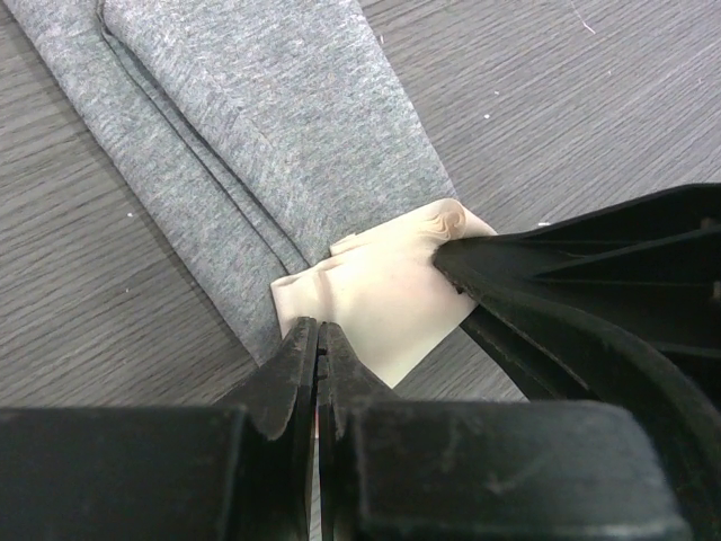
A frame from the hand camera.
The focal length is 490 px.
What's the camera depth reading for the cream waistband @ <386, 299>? 15.0 cm
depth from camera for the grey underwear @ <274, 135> 14.4 cm
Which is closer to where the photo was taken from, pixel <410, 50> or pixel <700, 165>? pixel <410, 50>
